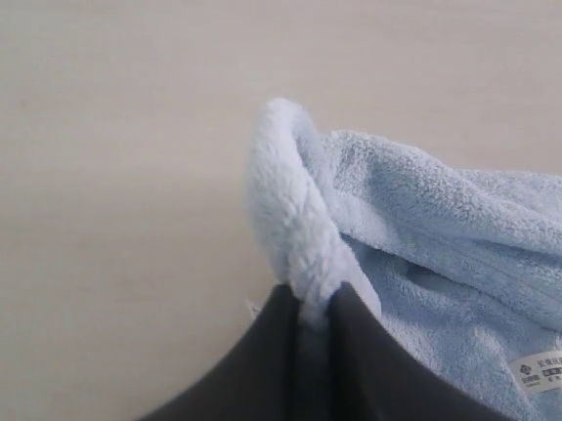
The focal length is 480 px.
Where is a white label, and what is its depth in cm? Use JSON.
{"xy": [541, 371], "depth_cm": 26.5}
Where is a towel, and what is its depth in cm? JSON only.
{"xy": [483, 268], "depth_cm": 28.4}
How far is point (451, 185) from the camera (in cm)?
26.5
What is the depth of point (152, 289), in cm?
27.2
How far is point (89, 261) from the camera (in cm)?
27.8
